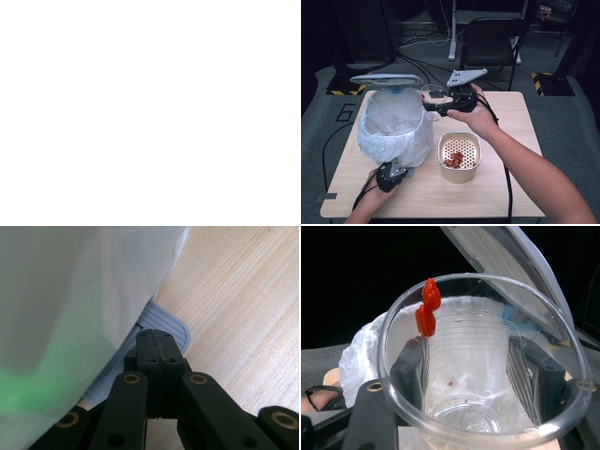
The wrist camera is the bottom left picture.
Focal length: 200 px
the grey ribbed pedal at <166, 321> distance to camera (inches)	5
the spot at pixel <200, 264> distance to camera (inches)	6
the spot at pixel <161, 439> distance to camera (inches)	4
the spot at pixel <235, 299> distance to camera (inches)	5
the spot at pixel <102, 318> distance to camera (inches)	4
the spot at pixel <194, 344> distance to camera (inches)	5
